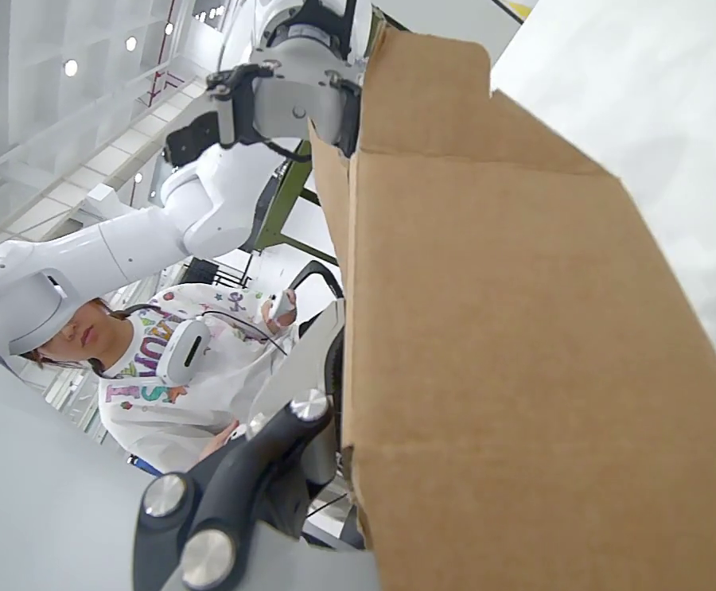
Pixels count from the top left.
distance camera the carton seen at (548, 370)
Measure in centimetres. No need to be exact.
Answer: 7
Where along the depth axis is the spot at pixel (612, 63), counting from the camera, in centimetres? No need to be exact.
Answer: 32
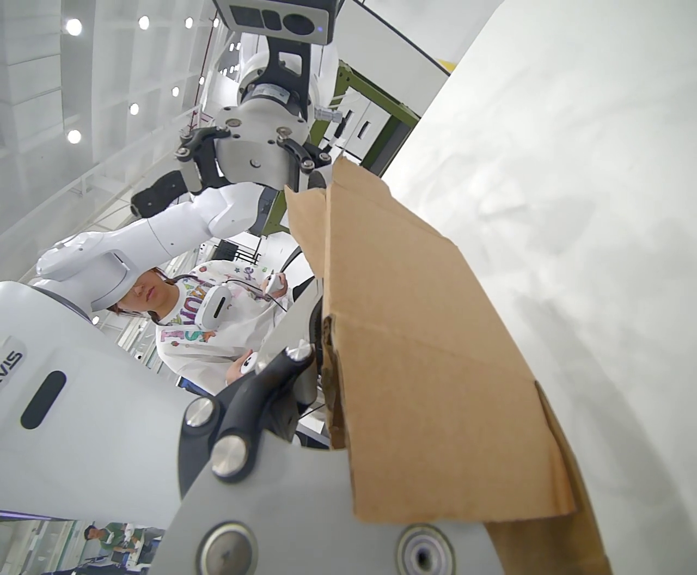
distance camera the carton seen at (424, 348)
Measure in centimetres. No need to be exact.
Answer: 7
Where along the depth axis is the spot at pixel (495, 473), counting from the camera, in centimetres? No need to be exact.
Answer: 6
